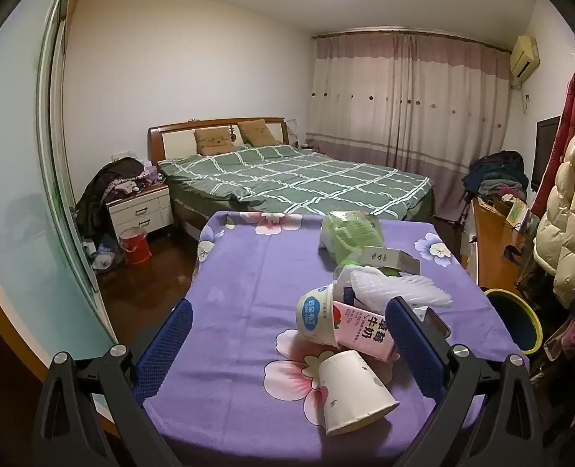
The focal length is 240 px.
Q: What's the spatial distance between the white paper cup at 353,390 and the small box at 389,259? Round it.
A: 23 centimetres.
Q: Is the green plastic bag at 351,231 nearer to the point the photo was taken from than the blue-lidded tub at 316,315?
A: No.
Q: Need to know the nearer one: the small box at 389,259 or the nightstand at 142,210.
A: The small box.
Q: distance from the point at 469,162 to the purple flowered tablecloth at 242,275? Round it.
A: 310 centimetres.
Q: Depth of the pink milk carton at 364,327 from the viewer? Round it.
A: 25 centimetres.
